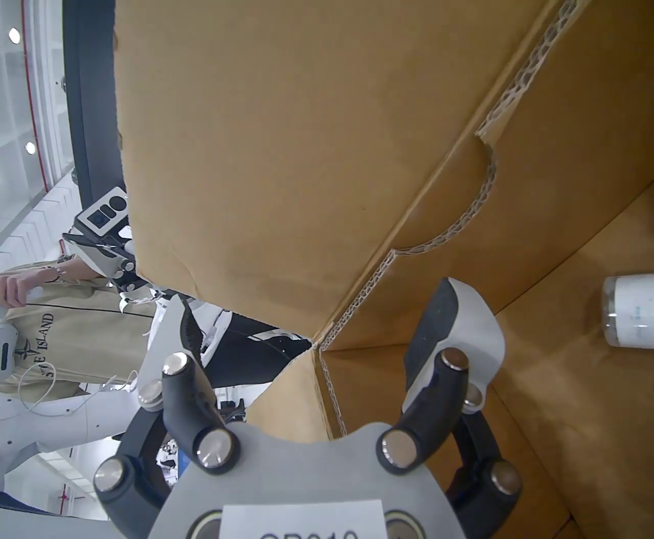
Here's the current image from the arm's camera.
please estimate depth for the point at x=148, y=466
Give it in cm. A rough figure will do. 7 centimetres
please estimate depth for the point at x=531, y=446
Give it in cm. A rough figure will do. 18 centimetres
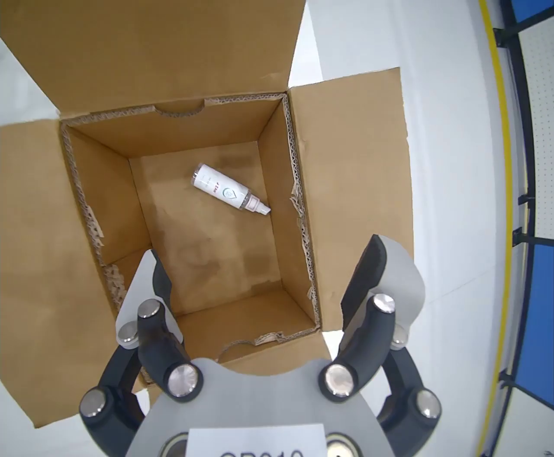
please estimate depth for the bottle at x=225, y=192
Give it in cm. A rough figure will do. 34 centimetres
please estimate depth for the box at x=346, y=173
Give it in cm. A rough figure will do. 24 centimetres
